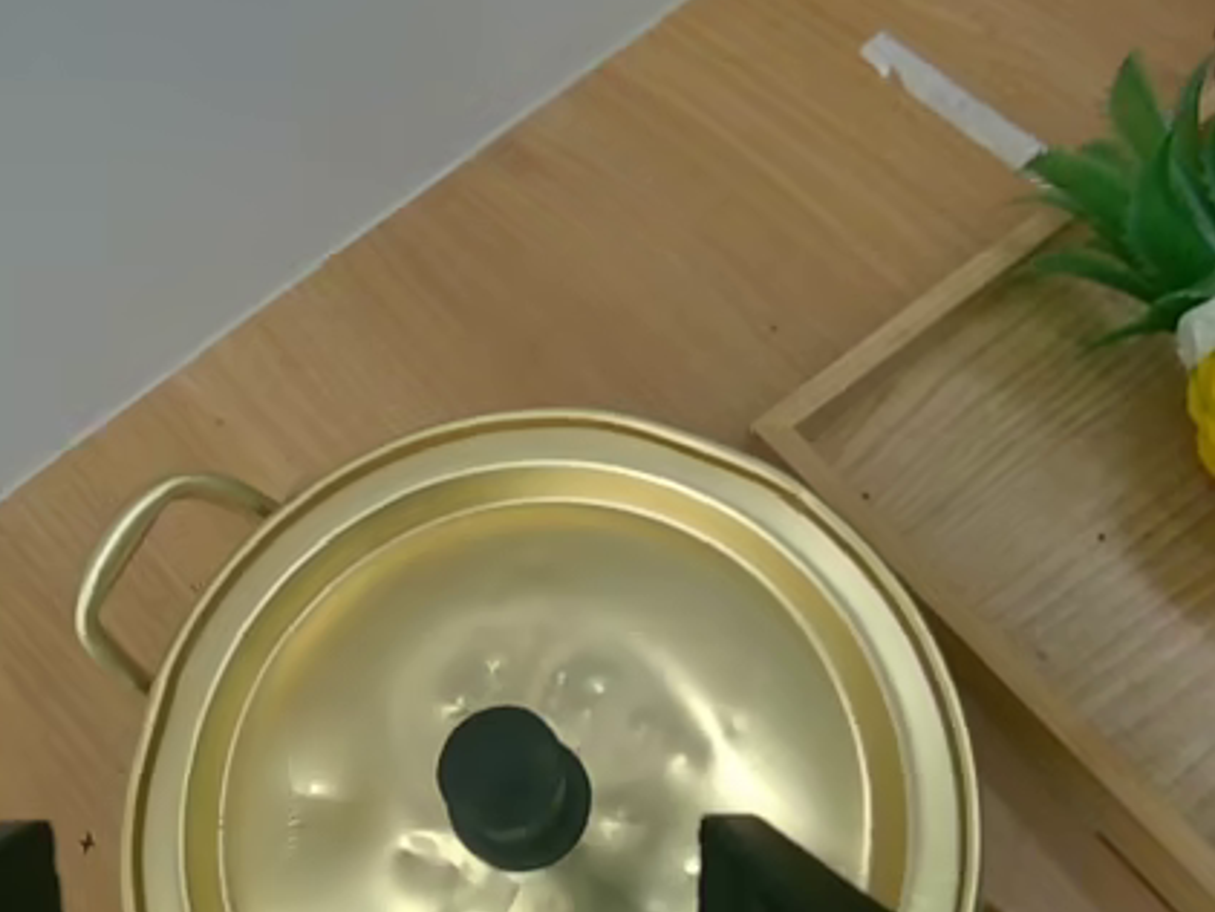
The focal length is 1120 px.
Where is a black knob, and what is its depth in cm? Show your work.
Location: (512, 783)
Endpoints: (454, 732), (570, 849)
Size in the image = sqrt((570 - 454)^2 + (849 - 732)^2) = 165 px
Physical size: about 3.1 cm
Distance from the camera = focal length * physical size / size in the image = 1120 * 3.1 / 165 = 21.0 cm
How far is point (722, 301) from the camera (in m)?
0.340
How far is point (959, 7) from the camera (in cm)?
36.1
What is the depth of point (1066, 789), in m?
0.268
